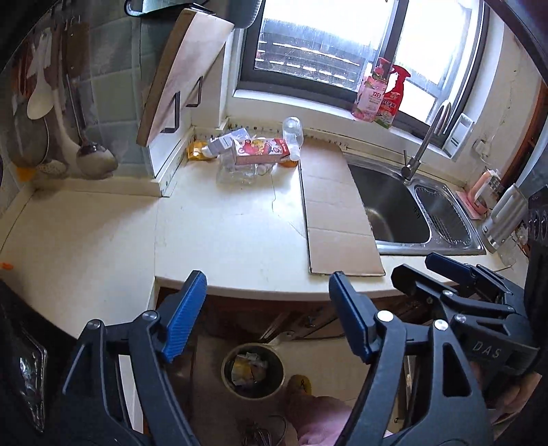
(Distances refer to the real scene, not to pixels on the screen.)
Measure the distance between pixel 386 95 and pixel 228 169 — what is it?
2.486 ft

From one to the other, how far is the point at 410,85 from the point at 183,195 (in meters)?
1.172

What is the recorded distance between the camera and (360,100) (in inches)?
30.12

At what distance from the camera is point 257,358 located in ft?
2.994

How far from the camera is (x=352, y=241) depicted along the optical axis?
488 millimetres

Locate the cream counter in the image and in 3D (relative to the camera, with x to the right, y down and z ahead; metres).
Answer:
(240, 240), at (-0.062, 0.046, 0.444)

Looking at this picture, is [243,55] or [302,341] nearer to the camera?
[243,55]

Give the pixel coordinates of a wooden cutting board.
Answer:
(182, 69)

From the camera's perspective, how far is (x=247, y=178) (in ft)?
1.896

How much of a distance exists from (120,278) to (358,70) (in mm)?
1171

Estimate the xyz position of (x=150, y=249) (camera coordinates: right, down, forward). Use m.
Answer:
(-0.245, 0.064, 0.389)

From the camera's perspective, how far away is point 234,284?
1.239 feet

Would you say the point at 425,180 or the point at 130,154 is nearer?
the point at 130,154

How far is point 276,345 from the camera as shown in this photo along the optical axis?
103.9cm

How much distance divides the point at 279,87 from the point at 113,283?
908 millimetres

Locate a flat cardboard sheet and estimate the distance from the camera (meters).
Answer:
(337, 209), 0.550 meters

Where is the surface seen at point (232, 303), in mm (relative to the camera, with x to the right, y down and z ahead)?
(-84, 187, 443)

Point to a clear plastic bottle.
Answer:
[292,132]

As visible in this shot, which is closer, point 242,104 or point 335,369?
point 242,104

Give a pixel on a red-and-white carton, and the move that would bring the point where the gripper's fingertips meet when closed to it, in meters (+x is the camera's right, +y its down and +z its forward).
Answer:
(262,151), offset (-0.019, -0.213, 0.419)

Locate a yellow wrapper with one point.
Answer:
[196,150]

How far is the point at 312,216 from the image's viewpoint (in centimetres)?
51.4

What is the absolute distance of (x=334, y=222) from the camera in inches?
20.31
